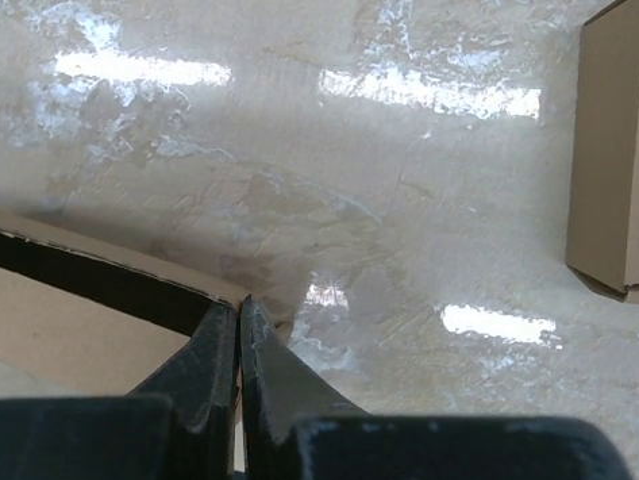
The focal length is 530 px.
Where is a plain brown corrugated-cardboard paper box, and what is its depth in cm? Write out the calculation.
Pixel: (615, 248)
Endpoints: (615, 2), (615, 296)
Size in pixels = 296 − 2 = 294 px
Real size ≈ 11.4 cm
Depth = focal length × real size / size in pixels = 530 × 11.4 / 294 = 20.6 cm
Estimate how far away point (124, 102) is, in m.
0.29
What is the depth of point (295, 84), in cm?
27.0
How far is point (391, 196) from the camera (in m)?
0.27
